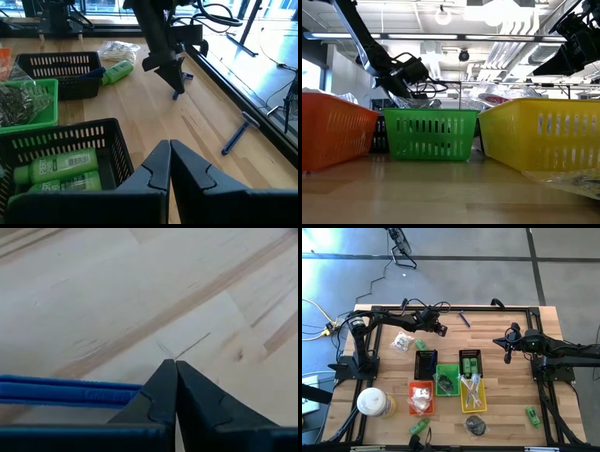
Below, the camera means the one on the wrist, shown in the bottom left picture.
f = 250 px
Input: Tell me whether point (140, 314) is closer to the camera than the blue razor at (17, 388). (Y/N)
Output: N.
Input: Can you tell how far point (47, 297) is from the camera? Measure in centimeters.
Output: 11 centimeters.
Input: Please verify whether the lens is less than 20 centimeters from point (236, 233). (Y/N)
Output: Y.
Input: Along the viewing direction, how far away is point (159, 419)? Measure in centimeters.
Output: 6 centimeters.
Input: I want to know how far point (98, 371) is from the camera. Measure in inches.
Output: 4 inches.
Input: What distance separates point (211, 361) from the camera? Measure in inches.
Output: 5 inches.
